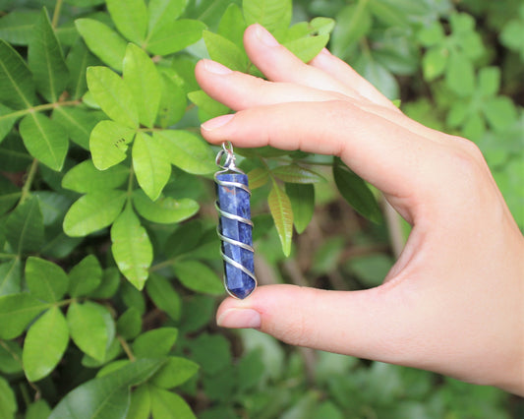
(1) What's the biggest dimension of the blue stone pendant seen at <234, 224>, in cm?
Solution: 5.9
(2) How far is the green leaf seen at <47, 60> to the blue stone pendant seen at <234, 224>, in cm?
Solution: 9.7
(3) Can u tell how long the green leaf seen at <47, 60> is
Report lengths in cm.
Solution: 3.6
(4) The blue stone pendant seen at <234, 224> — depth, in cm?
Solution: 24.9
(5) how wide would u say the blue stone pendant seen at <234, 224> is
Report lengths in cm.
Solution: 1.3
